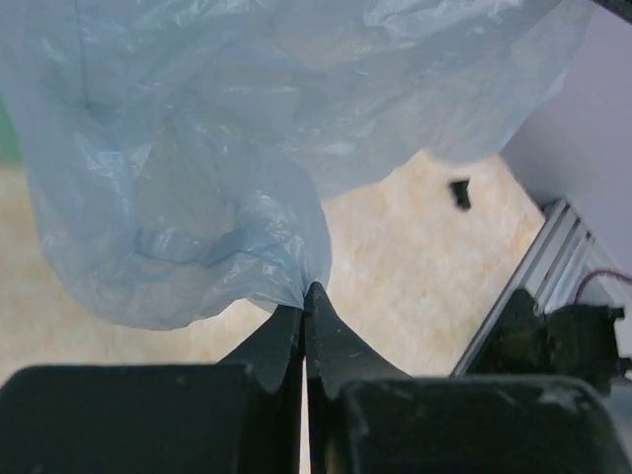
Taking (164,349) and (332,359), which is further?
(164,349)

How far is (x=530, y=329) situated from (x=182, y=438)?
1.725ft

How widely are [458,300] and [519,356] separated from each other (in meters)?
0.09

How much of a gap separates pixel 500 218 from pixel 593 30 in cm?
26.3

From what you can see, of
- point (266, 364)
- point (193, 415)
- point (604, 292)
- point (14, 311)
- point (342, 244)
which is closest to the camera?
point (193, 415)

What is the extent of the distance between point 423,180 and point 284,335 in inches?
19.49

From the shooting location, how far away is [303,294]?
0.13 m

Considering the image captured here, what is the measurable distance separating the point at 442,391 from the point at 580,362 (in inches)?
17.82

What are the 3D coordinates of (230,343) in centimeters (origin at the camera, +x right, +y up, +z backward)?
(-7.7, -9.5, -38.0)

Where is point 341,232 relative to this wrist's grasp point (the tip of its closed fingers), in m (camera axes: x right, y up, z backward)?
(0.031, 0.024, -0.324)

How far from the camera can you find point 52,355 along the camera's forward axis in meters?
0.31

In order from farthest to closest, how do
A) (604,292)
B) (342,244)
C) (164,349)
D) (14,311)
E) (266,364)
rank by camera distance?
(604,292)
(342,244)
(164,349)
(14,311)
(266,364)

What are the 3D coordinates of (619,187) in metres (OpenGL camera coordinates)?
(0.453, 0.075, -0.642)

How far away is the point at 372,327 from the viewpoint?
1.503 feet

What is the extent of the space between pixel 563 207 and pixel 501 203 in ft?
0.49

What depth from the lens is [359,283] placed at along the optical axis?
46.5 centimetres

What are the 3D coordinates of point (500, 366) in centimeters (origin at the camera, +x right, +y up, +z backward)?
(21.7, -15.3, -50.6)

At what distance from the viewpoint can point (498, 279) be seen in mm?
574

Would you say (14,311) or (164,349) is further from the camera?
(164,349)

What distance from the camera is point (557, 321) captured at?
438 mm

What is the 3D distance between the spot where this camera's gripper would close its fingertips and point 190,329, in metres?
0.25

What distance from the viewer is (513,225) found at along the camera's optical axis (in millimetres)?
623

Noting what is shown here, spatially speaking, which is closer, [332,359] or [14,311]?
[332,359]

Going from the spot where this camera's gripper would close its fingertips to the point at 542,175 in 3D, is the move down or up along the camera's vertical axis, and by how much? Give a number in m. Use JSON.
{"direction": "up", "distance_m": 0.121}

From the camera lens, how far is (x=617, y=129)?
597 mm

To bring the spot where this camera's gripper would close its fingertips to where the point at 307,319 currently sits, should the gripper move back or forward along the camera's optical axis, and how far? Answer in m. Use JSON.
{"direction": "back", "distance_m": 0.038}

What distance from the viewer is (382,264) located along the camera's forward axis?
0.49 metres
